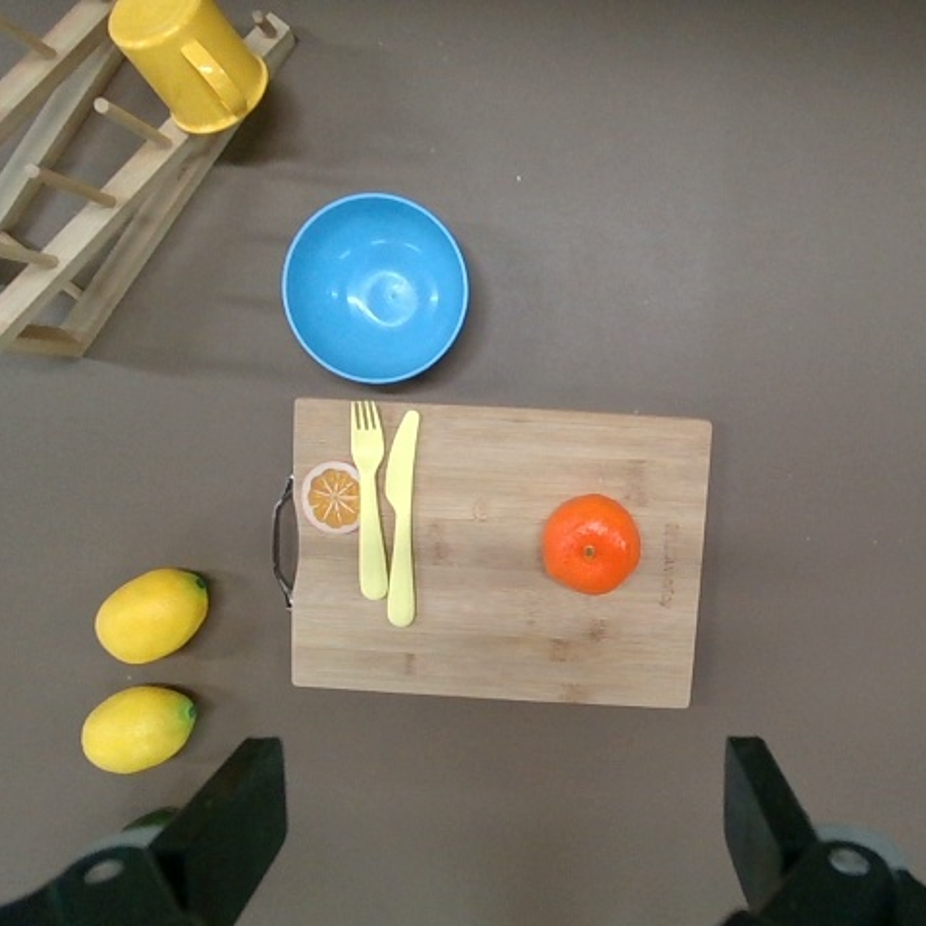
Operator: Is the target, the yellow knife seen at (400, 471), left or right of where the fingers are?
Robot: left
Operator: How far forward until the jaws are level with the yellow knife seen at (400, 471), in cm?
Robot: around 43 cm
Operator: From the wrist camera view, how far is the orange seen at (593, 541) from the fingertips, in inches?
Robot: around 15 in
